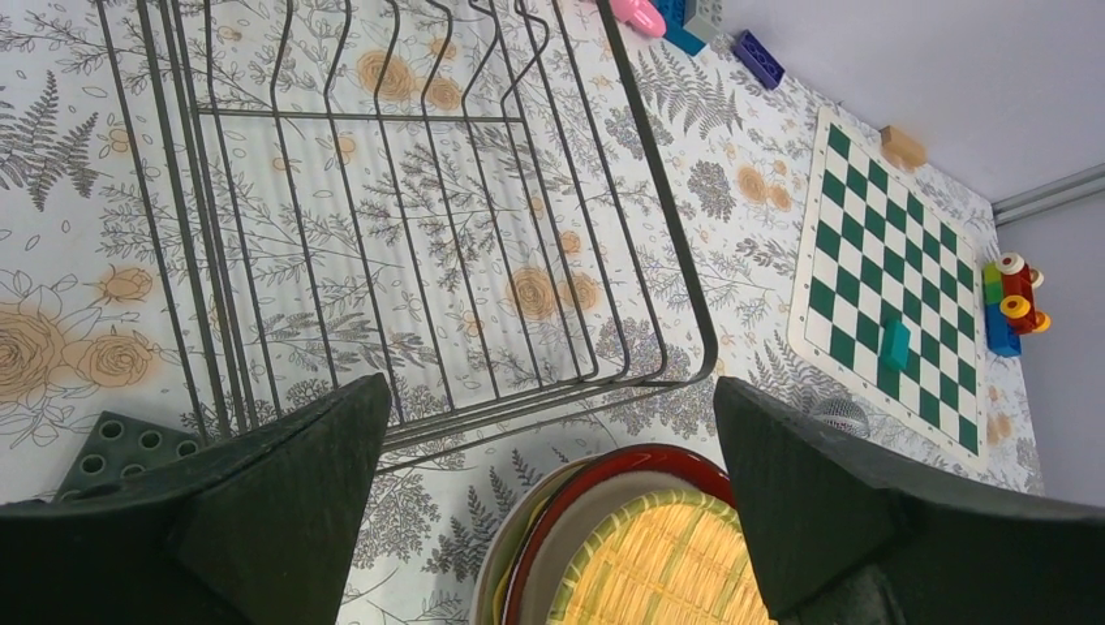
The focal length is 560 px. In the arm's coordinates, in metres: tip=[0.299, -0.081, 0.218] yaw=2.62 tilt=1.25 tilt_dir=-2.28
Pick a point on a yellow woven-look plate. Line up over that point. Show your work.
Yellow woven-look plate: at (661, 567)
Spot straight below the gripper: (375, 451)
Gap right in the image ≈ 0.152 m
Gap up in the image ≈ -0.062 m
Image right, in the arm's axes = (cos(yaw), sin(yaw)) = (cos(2.62), sin(2.62)) = (-0.867, 0.498)
Image up, in the arm's axes = (-sin(yaw), cos(yaw)) = (-0.498, -0.867)
Move = gap right × image right + gap up × image up = 0.152 × (-0.867, 0.498) + (-0.062) × (-0.498, -0.867) = (-0.101, 0.129) m
Goal = tip + move = (0.299, -0.081) + (-0.101, 0.129) = (0.198, 0.048) m
Length of the move = √((-0.101)² + 0.129²) = 0.164 m
Lined up to begin with (within 0.02 m)? 0.164 ≥ 0.02, so no
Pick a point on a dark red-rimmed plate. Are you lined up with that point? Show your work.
Dark red-rimmed plate: at (661, 458)
Spot straight below the gripper: (375, 451)
Gap right in the image ≈ 0.153 m
Gap up in the image ≈ -0.002 m
Image right, in the arm's axes = (cos(yaw), sin(yaw)) = (cos(2.62), sin(2.62)) = (-0.867, 0.498)
Image up, in the arm's axes = (-sin(yaw), cos(yaw)) = (-0.498, -0.867)
Move = gap right × image right + gap up × image up = 0.153 × (-0.867, 0.498) + (-0.002) × (-0.498, -0.867) = (-0.132, 0.078) m
Goal = tip + move = (0.299, -0.081) + (-0.132, 0.078) = (0.167, -0.003) m
Length of the move = √((-0.132)² + 0.078²) = 0.153 m
Lined up (within 0.02 m)? 0.153 ≥ 0.02, so no
